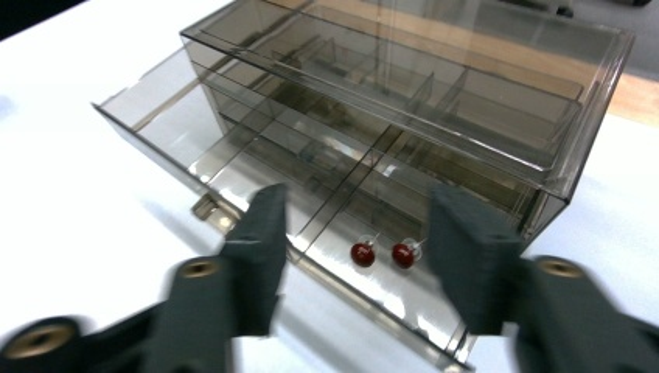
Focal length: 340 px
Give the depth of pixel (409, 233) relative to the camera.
22.6 cm.
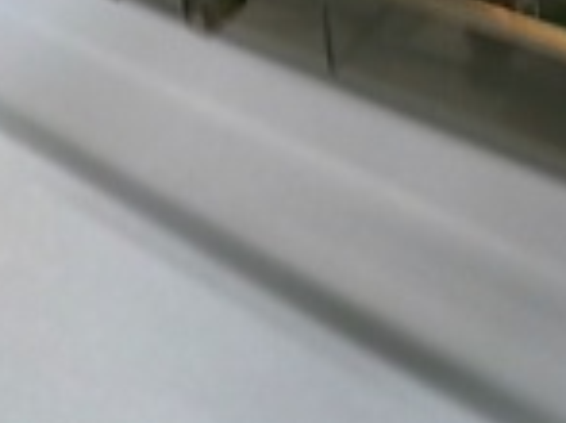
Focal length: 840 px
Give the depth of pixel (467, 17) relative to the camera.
13.5 cm.
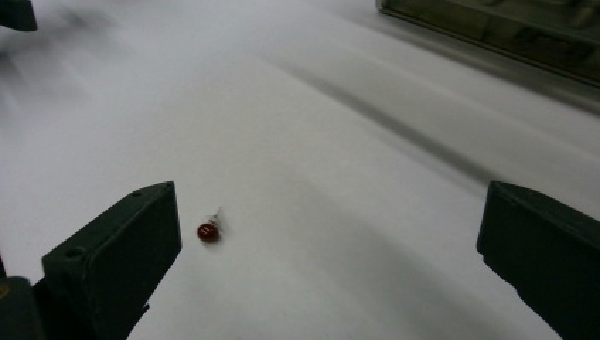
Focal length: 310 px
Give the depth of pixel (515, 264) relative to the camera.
7.7 cm.
